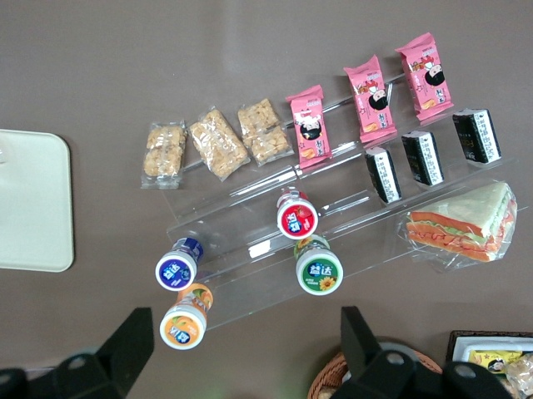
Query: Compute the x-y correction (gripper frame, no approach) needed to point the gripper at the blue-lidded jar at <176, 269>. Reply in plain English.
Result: Move the gripper 12.2 centimetres to the left and 8.1 centimetres down.
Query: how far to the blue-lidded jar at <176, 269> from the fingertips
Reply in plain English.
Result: approx 32.0 centimetres
